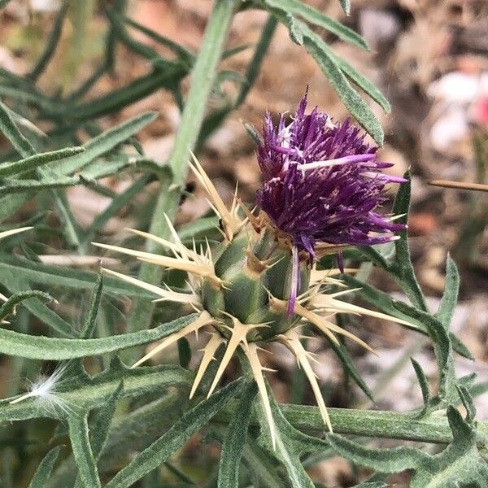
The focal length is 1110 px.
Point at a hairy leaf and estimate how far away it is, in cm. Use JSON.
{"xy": [174, 437], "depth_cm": 12.1}
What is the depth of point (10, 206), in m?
0.137
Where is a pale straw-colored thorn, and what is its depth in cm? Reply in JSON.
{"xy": [161, 259], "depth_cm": 11.7}
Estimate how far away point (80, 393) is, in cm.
12.4
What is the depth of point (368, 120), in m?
0.132
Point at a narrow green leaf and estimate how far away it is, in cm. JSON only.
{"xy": [403, 250], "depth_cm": 14.0}
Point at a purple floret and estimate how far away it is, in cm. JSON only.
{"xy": [323, 183], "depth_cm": 11.7}
